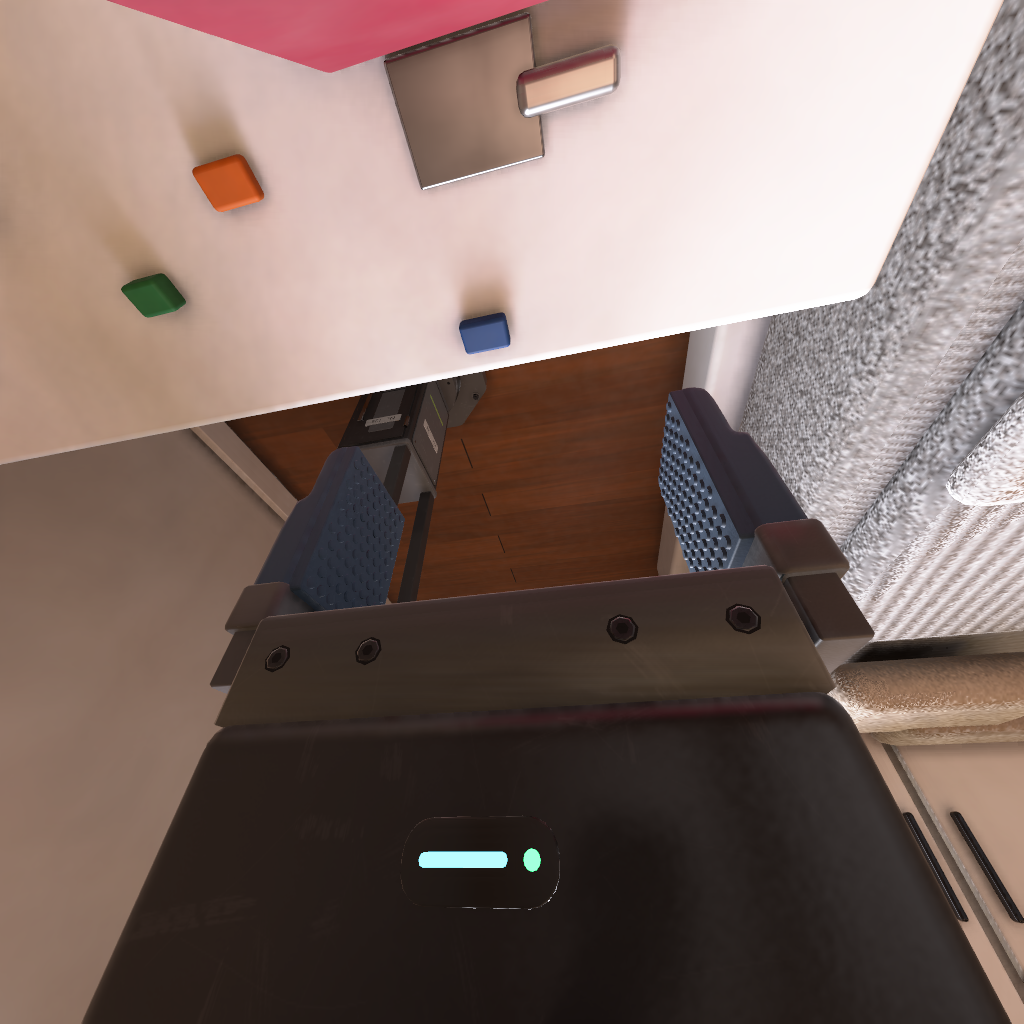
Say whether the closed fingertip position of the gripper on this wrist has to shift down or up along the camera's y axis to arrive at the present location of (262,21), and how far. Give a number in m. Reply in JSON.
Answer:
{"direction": "up", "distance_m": 0.105}

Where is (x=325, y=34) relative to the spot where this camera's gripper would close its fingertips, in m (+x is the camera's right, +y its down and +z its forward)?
(-0.056, -0.125, -0.016)

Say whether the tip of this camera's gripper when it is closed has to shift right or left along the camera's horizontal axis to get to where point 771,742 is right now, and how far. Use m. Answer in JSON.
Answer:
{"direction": "right", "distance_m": 0.030}

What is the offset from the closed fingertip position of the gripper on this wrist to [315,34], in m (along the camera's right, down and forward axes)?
(-0.058, -0.123, -0.018)

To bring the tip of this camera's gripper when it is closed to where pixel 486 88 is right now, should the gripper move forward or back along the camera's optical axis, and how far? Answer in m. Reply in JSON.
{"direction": "forward", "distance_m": 0.061}

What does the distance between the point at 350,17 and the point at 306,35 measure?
1.5 centimetres

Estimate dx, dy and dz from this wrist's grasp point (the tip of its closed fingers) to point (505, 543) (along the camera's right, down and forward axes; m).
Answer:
(-0.031, 0.162, 1.667)

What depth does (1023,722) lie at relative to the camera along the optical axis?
1067mm

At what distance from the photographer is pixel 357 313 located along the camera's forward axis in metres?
0.28

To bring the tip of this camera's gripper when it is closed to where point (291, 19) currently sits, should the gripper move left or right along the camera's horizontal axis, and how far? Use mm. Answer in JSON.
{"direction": "left", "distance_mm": 58}

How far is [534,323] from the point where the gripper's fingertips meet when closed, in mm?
193

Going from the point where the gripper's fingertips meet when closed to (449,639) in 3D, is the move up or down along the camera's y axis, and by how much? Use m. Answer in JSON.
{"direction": "down", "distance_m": 0.037}

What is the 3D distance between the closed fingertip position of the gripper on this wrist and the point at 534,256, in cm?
19.0

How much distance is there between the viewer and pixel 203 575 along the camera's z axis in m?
1.14

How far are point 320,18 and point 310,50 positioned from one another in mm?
29

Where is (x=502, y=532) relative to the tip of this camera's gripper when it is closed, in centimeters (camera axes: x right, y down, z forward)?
(-4.4, 10.8, 160.4)

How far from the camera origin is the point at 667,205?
0.23 meters

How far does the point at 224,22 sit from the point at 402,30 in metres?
0.07

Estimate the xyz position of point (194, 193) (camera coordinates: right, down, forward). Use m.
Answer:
(-0.184, -0.185, 0.225)

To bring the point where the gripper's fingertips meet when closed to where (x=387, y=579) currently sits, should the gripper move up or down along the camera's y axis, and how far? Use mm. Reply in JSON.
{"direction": "down", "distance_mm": 38}
